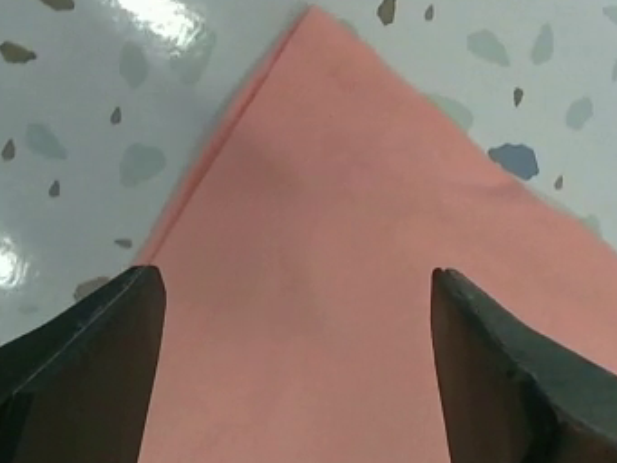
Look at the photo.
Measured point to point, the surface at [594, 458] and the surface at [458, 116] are 0.18 metres apart.
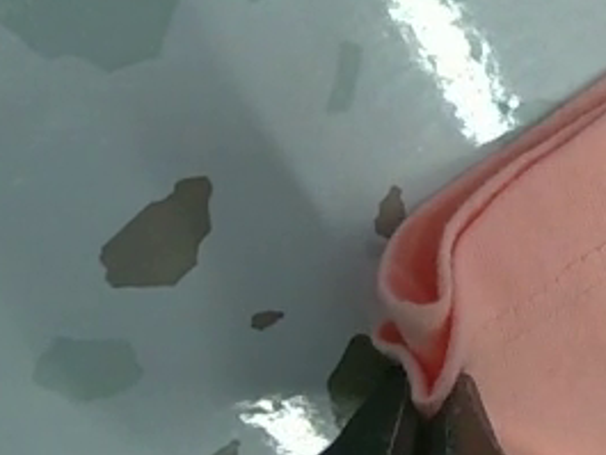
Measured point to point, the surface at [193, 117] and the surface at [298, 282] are 0.03 metres apart.
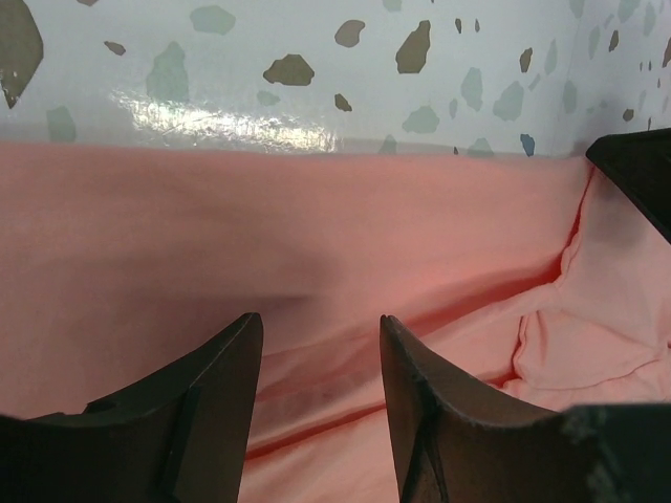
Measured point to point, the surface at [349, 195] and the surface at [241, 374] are 0.08 metres apart.
